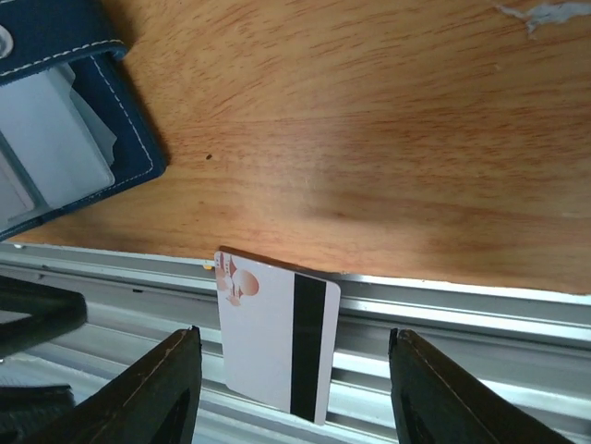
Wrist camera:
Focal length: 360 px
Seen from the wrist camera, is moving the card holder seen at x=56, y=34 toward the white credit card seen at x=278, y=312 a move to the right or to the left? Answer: right
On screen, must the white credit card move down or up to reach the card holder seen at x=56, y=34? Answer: up
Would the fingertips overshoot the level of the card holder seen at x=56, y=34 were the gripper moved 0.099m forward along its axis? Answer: yes
